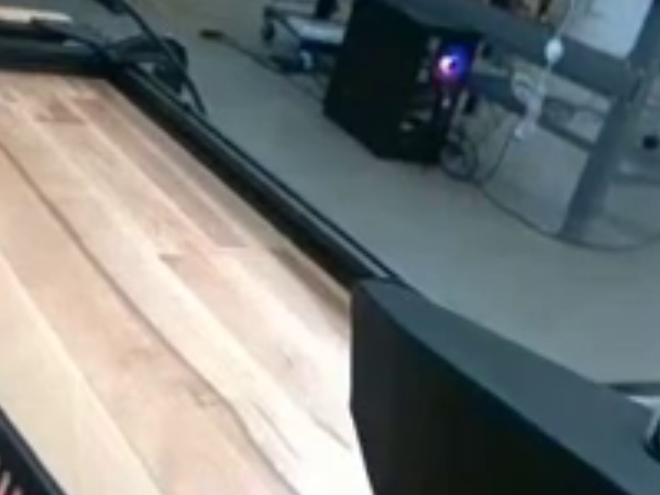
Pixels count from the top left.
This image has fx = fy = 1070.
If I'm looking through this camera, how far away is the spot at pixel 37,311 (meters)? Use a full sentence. Looking through the camera, the spot at pixel 37,311 is about 0.47m away.
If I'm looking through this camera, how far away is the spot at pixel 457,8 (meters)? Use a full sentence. Looking through the camera, the spot at pixel 457,8 is about 3.51m away.
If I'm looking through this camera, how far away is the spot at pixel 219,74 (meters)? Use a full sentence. Looking through the camera, the spot at pixel 219,74 is about 3.82m away.
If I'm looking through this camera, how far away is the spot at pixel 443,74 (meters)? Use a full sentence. Looking through the camera, the spot at pixel 443,74 is about 3.44m away.
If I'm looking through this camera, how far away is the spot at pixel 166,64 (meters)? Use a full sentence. Looking through the camera, the spot at pixel 166,64 is about 0.84m away.
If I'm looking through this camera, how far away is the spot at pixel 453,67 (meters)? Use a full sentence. Looking through the camera, the spot at pixel 453,67 is about 3.45m away.
